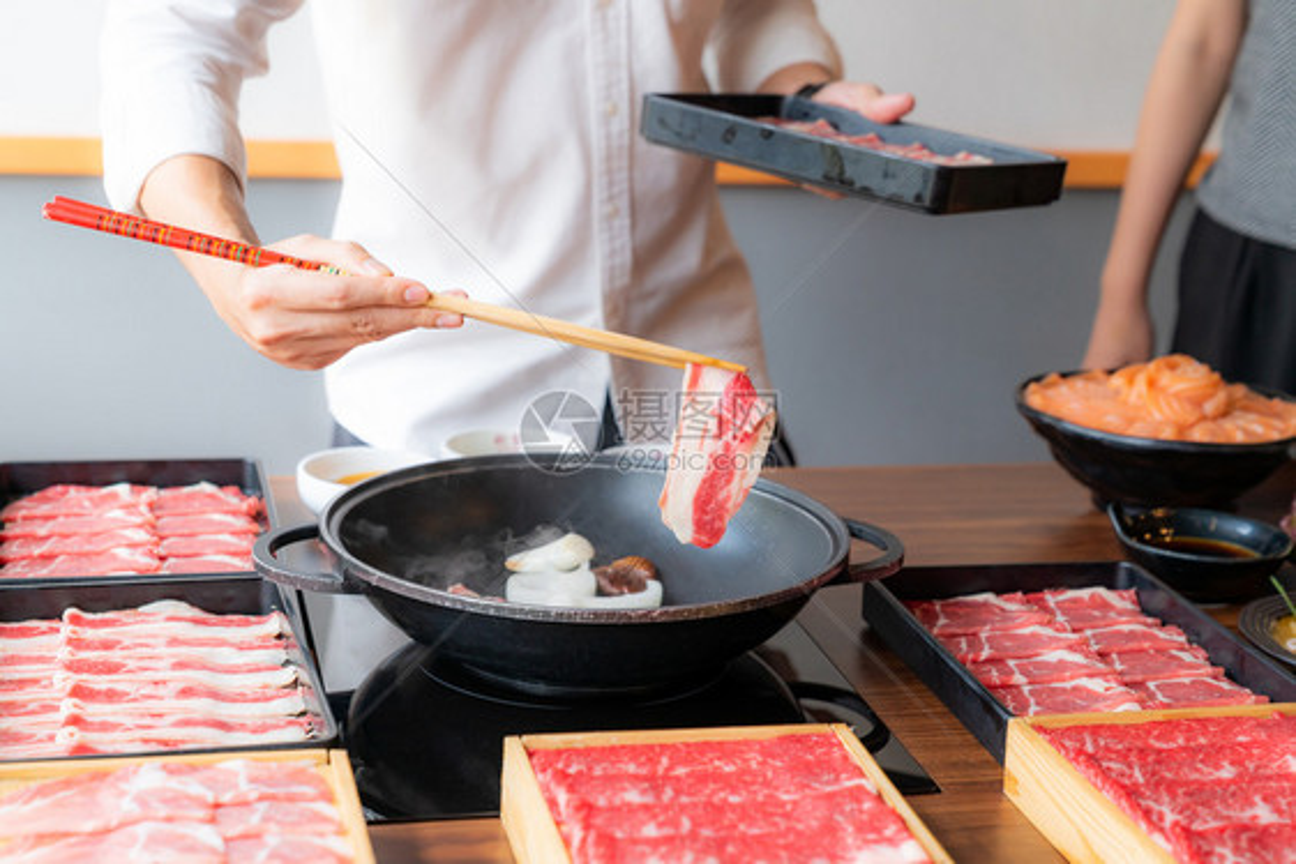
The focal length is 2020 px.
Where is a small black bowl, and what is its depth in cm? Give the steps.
Position in the image: (1156, 461)
Edge pixels: (1018, 411), (1294, 457)
Span in the image = sqrt((1294 - 1018)**2 + (457 - 411)**2) = 280 px
Physical span ~ 19.3 cm
Depth = focal length * physical span / span in the image = 2020 * 19.3 / 280 = 139.2 cm
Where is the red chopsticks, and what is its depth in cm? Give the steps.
Position in the image: (436, 300)
Edge pixels: (42, 210), (741, 369)
Span in the image = sqrt((741 - 42)**2 + (369 - 210)**2) = 717 px
Physical span ~ 38.3 cm
Depth = focal length * physical span / span in the image = 2020 * 38.3 / 717 = 107.9 cm
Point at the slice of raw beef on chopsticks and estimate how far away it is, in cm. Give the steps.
Position in the image: (713, 452)
Edge pixels: (692, 542), (732, 372)
Span in the image = sqrt((732 - 692)**2 + (542 - 372)**2) = 175 px
Physical span ~ 10.2 cm
Depth = focal length * physical span / span in the image = 2020 * 10.2 / 175 = 117.7 cm
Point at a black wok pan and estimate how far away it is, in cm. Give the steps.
Position in the image: (605, 510)
Edge pixels: (254, 551), (895, 570)
Span in the image = sqrt((895 - 254)**2 + (570 - 551)**2) = 641 px
Physical span ~ 37.8 cm
Depth = focal length * physical span / span in the image = 2020 * 37.8 / 641 = 119.1 cm
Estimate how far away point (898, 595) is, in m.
1.230
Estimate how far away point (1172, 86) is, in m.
1.814
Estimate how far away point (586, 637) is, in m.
1.037
